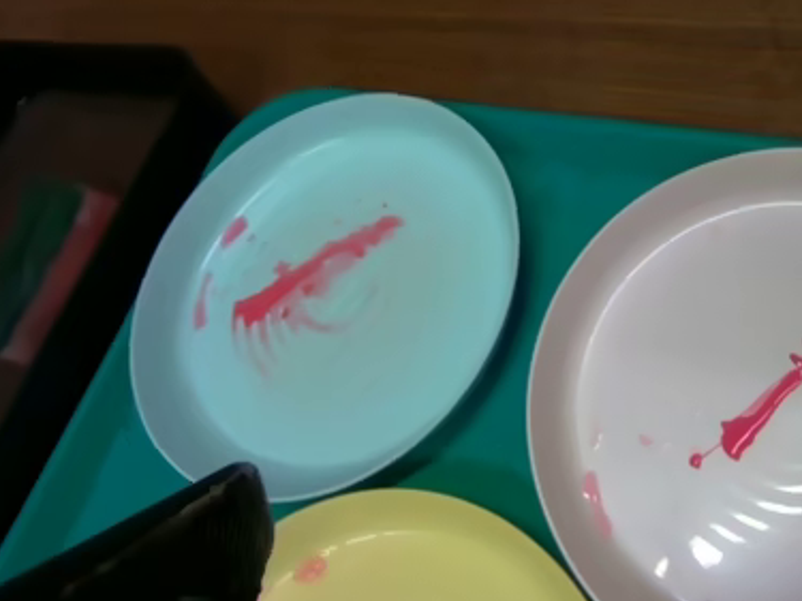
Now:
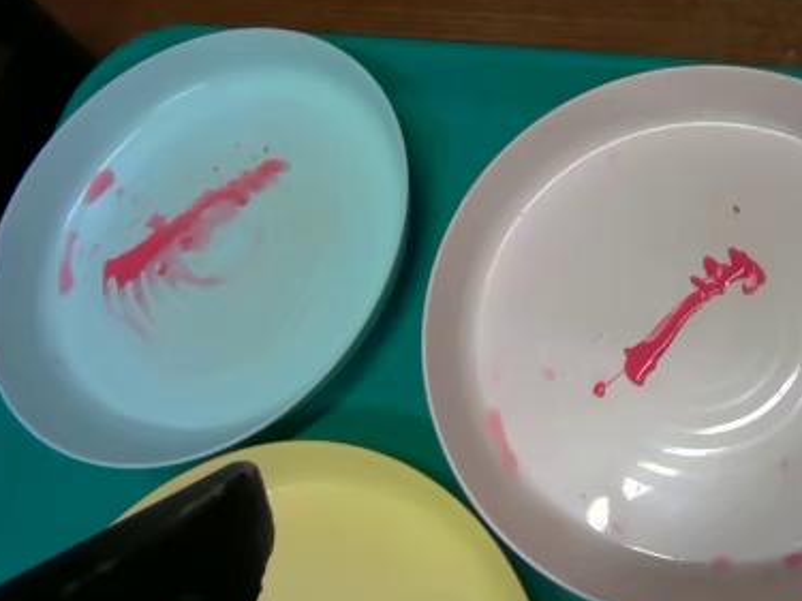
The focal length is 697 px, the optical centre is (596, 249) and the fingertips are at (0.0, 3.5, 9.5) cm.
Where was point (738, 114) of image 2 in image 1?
out of view
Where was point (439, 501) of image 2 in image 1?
[535, 560]
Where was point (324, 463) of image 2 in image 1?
[425, 511]
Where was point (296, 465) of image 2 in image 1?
[398, 511]
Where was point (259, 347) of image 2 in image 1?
[371, 394]
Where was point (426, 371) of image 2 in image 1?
[529, 430]
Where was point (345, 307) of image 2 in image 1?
[454, 362]
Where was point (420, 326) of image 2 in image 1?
[525, 385]
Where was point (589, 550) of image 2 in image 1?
out of view
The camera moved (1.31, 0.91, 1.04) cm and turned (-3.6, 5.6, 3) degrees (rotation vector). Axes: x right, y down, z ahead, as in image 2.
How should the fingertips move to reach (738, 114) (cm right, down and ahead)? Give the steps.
Same point in image 1: out of view, so can't triangulate
Depth ≈ 26.0 cm
Right of the camera = (x - centre x) · depth / focal length = (738 - 596) · 26.0 / 697 = 5.3 cm
Down from the camera = (y - centre y) · depth / focal length = (114 - 249) · 26.0 / 697 = -5.0 cm
From the fingertips = (right, down, depth) - fingertips = (5.3, -5.0, 26.0) - (0.0, 3.5, 9.5) = (5.3, -8.5, 16.5) cm
Between the fingers? no
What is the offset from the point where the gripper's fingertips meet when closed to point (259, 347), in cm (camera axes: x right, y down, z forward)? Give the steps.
Same point in image 1: (371, 394)
Lens distortion: small
Without the rotation = (371, 394) rotated by (3.6, -5.6, -3) degrees = (303, 367)
Disparity in x = 303 - 259 = 44 px
Pixels from centre = 303 - 596 = -293 px
Depth = (focal length · move right - pixels from centre · move ahead) / disparity = (697 · 1.31 - (-293) · 1.04) / 44 = (913.07 - (-304.72)) / 44 = 1217.79 / 44 = 27.7 cm
Right of the camera = (x - centre x) · depth / focal length = (259 - 596) · 27.7 / 697 = -13.4 cm
Down from the camera = (y - centre y) · depth / focal length = (347 - 249) · 27.7 / 697 = 3.9 cm
From the fingertips = (right, down, depth) - fingertips = (-13.4, 3.9, 27.7) - (0.0, 3.5, 9.5) = (-13.4, 0.4, 18.2) cm
Between the fingers? no
